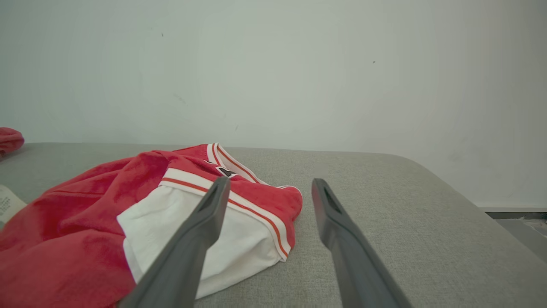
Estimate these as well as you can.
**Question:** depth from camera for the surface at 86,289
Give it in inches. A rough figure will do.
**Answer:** 6

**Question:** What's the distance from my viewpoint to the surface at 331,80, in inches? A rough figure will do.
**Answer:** 23

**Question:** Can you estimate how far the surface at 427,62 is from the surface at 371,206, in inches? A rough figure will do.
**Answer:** 20

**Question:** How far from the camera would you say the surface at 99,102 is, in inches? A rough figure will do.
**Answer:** 24

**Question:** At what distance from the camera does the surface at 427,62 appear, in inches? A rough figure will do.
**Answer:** 22

